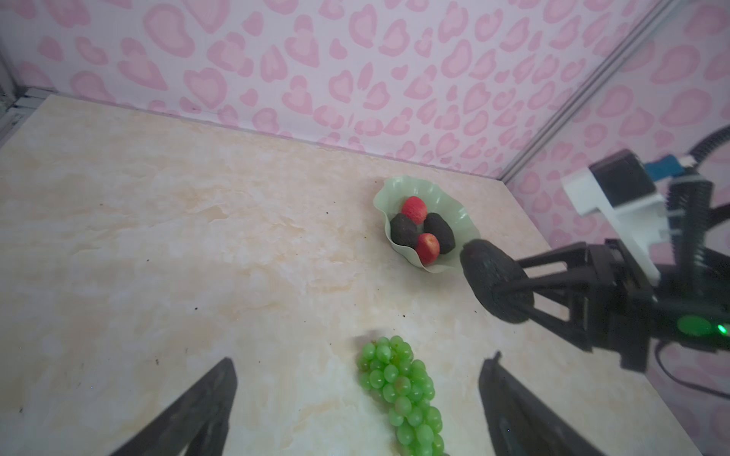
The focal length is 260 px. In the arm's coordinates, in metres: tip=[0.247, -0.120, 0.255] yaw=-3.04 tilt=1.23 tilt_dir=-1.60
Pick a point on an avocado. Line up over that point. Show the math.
Avocado: at (437, 227)
Spot straight below the gripper: (269, 442)
Error right in the picture ≈ 0.249 m
Error up in the picture ≈ 0.315 m
Picture right, in the arm's axes = (cos(yaw), sin(yaw)) = (cos(-3.04), sin(-3.04)) = (-0.995, -0.101)
Picture up, in the arm's axes = (-sin(yaw), cos(yaw)) = (0.101, -0.995)
Move = error right * picture right + error up * picture up = 0.249 * (-0.995, -0.101) + 0.315 * (0.101, -0.995) = (-0.216, -0.339) m
Target = tip + move = (0.247, -0.120) + (-0.216, -0.339) = (0.031, -0.459) m
Distance to move = sqrt((-0.216)^2 + (-0.339)^2) = 0.402 m
Already lined up (within 0.02 m)? 0.402 >= 0.02, so no
